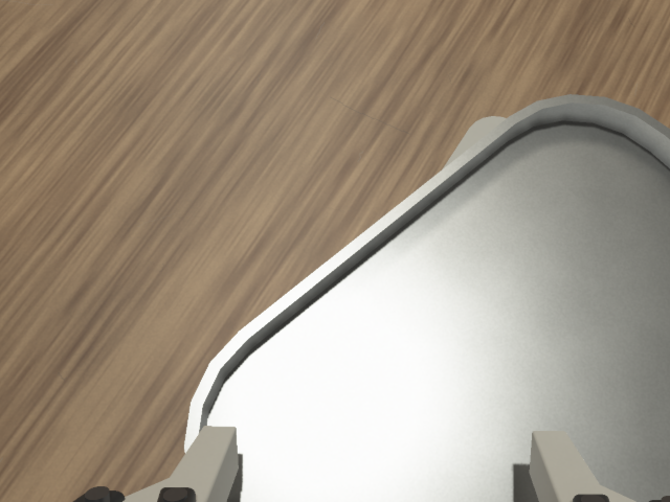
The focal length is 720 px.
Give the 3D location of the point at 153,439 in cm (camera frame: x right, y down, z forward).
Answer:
(-4.8, 5.0, 19.2)

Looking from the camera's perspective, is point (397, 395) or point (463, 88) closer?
point (397, 395)

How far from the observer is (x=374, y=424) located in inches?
7.46

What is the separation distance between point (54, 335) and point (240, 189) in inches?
2.61

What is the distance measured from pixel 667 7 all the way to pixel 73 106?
0.204 m

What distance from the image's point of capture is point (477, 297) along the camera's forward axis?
203 millimetres

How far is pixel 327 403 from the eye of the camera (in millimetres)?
192

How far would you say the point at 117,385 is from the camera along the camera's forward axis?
0.197 meters

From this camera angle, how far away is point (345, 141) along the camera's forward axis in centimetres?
22.7

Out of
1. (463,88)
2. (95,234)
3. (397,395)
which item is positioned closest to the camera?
(397,395)

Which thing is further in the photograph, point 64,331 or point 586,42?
point 586,42

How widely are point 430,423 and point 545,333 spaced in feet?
0.137

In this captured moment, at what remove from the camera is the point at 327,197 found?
21.9 cm

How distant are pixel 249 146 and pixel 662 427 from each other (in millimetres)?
144

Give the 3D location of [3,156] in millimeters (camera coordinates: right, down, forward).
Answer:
(-100, -29, 224)

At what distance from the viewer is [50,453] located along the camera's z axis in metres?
0.190

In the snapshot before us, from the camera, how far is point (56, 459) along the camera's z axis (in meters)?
0.190
